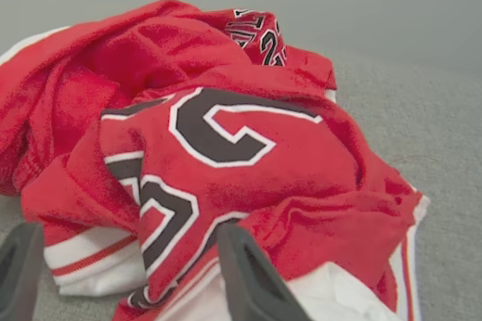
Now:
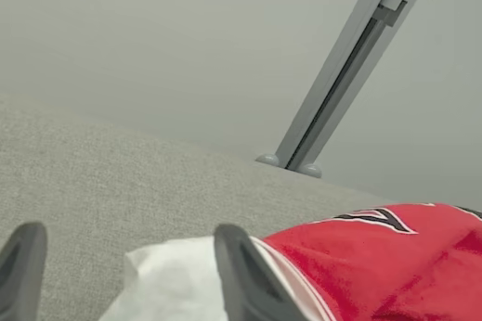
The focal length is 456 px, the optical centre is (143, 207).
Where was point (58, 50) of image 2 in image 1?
[332, 1]
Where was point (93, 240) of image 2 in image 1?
out of view
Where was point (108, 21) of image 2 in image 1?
out of view
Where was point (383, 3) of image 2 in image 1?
out of view
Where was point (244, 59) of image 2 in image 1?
out of view
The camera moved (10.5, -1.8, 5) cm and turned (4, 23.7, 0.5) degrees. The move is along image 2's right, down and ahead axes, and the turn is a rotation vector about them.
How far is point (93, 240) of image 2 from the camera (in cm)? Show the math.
Same point in image 1: out of view, so can't triangulate
Depth by eye ~ 26.1 cm
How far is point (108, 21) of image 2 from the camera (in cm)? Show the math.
Same point in image 1: out of view, so can't triangulate
Depth by eye ~ 62.3 cm
